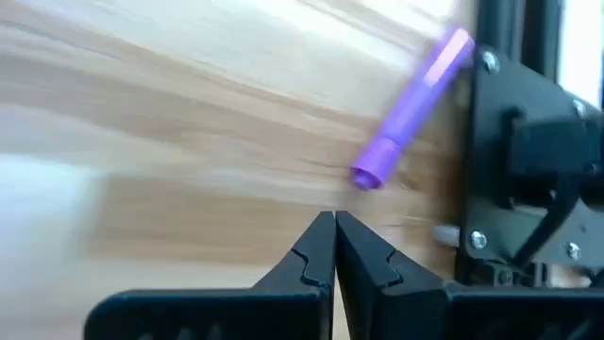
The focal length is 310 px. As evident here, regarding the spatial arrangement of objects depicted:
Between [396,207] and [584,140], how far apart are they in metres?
0.091

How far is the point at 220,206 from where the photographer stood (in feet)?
0.438

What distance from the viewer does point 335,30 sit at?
166mm

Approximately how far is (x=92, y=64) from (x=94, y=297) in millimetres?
86

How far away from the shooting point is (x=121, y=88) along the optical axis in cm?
11.8

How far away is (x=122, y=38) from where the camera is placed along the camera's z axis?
4.67 inches

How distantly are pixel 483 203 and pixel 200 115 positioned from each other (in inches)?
6.32

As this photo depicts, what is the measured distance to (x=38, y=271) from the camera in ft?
0.340

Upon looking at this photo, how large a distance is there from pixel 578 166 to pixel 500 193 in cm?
4.1

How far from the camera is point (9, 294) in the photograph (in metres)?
0.100

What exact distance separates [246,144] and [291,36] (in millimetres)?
60

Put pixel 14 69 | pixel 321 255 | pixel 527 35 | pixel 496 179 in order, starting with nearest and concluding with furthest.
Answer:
pixel 321 255 < pixel 14 69 < pixel 496 179 < pixel 527 35

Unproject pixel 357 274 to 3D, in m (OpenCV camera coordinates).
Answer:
(0.012, 0.025, 0.074)

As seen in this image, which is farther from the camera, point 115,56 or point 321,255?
point 115,56

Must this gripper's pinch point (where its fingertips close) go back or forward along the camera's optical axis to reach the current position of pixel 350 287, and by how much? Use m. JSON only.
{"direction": "back", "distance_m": 0.028}

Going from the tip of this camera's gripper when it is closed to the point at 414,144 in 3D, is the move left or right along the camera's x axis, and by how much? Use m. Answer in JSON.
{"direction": "right", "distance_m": 0.056}

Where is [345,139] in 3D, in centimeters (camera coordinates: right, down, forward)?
(2.1, -1.7, 16.6)

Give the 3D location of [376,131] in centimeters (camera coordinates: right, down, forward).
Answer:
(4.0, -2.2, 17.6)

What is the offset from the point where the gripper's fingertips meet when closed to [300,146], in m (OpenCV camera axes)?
(-0.014, -0.030, 0.044)

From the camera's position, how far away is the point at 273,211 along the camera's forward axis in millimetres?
145

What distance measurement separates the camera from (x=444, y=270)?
197 millimetres

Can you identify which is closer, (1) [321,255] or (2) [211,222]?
(1) [321,255]

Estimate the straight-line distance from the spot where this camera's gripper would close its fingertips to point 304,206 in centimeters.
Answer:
4.5

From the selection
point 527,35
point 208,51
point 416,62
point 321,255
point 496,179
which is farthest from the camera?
point 527,35

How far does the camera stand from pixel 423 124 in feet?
0.640

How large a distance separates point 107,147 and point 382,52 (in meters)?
0.151

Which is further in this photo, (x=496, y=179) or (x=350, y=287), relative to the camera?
(x=496, y=179)
